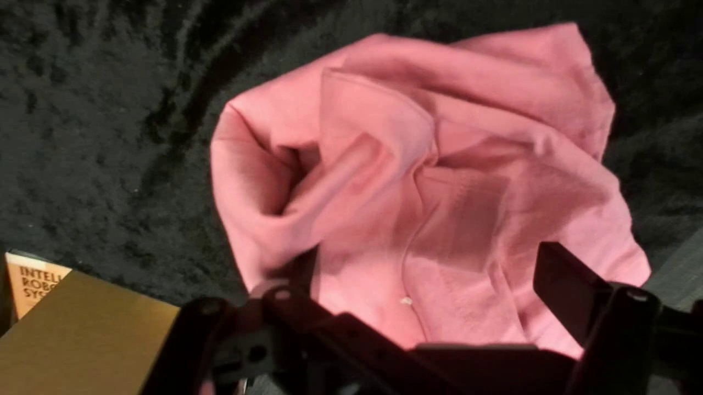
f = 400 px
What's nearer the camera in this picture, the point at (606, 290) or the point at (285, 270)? The point at (606, 290).
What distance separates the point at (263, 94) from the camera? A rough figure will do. Around 16 cm.
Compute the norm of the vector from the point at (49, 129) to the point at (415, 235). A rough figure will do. Around 18 cm.
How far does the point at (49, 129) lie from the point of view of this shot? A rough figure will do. Around 19 cm.
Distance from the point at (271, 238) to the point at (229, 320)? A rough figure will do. Around 4 cm.
